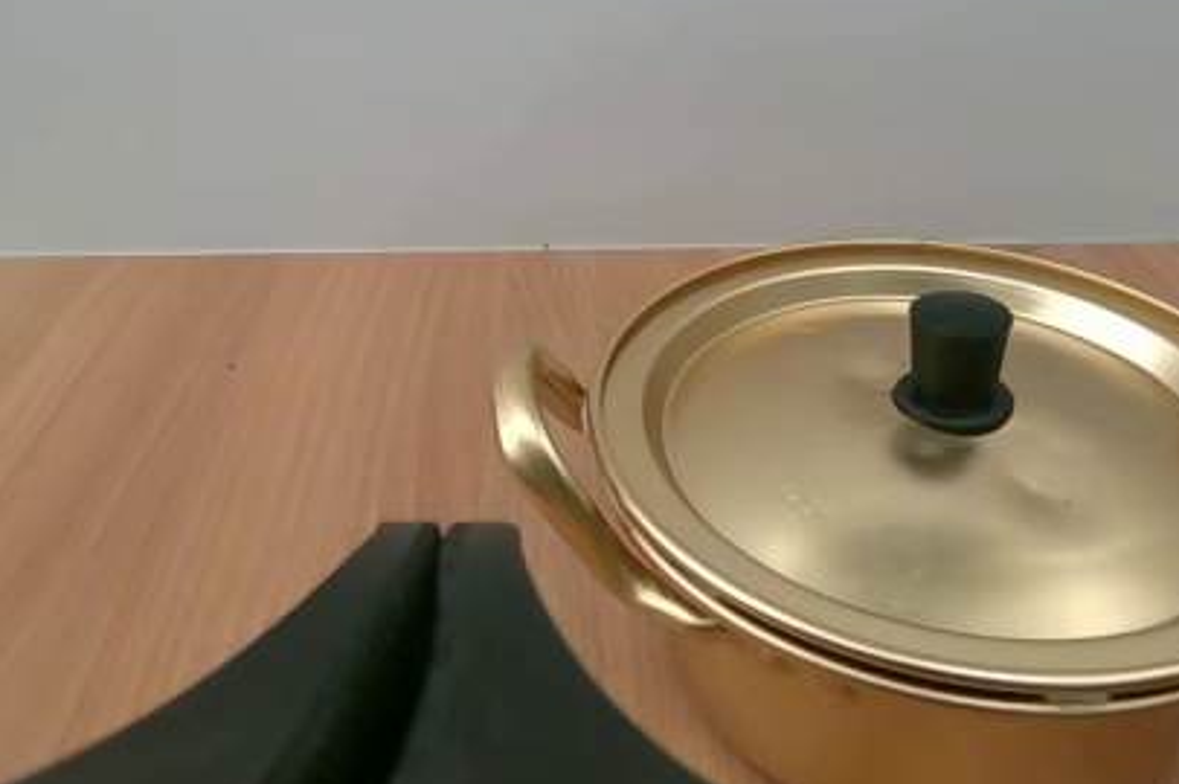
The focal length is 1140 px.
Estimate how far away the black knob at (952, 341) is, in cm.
26.9
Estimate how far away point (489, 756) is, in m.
0.071
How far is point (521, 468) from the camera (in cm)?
24.9
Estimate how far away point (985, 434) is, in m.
0.257
